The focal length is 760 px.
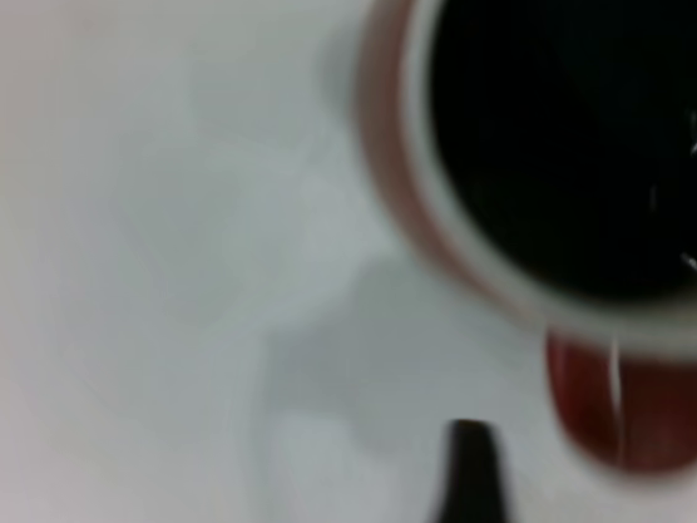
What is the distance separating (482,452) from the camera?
4.45 inches

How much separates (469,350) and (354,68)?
8.7 cm

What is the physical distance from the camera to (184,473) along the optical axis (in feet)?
0.759

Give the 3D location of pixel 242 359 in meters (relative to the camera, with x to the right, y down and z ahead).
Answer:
(-0.031, 0.029, 0.225)

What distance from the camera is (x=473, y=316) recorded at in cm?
22.1

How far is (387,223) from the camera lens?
21.7 centimetres

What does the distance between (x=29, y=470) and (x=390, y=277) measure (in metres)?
0.122

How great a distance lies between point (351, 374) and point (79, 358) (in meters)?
0.079

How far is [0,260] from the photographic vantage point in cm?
21.8

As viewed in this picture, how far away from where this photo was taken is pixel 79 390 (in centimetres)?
22.5

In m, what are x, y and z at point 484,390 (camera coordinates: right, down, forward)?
(0.040, 0.038, 0.225)

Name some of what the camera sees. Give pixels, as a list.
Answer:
- cup [634,409]

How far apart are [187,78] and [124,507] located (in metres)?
0.129

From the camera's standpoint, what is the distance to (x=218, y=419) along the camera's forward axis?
22.8cm

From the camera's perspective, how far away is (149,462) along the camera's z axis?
0.756ft
